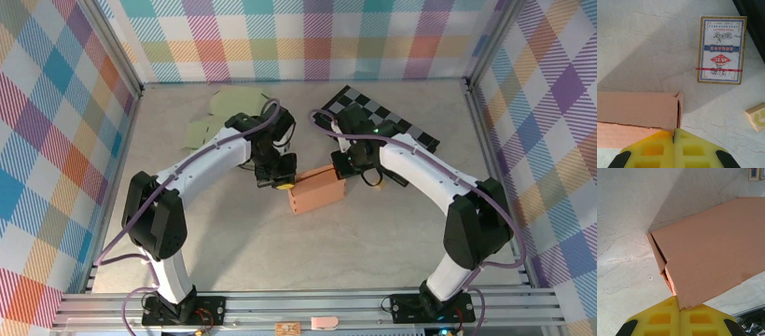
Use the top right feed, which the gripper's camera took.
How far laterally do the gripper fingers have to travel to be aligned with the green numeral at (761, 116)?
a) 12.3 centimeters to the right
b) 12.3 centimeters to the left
a) 12.3 centimeters to the right
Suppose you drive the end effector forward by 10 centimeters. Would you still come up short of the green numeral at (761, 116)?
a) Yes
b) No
b) No
